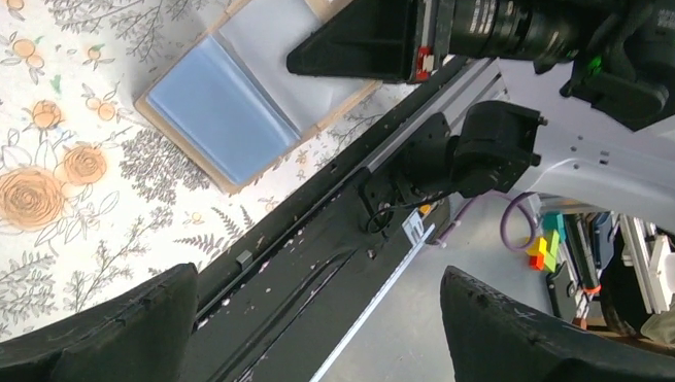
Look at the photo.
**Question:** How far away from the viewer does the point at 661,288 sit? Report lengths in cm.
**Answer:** I'd say 121.8 cm.

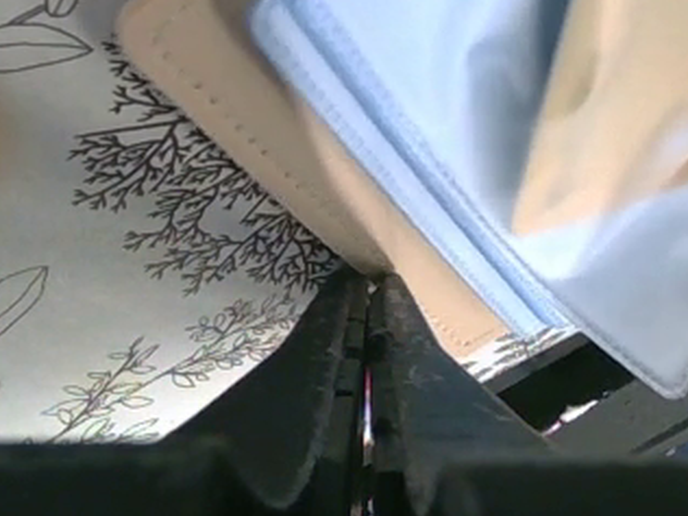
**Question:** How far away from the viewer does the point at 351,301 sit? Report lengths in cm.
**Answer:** I'd say 12.6 cm.

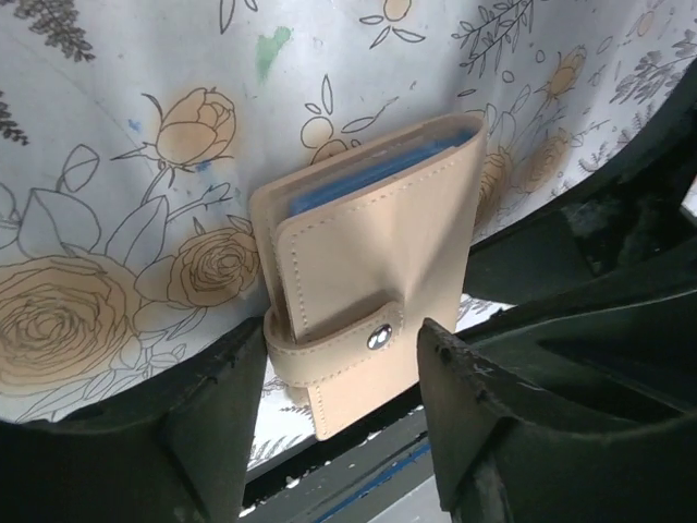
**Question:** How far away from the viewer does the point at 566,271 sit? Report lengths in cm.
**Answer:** I'd say 18.7 cm.

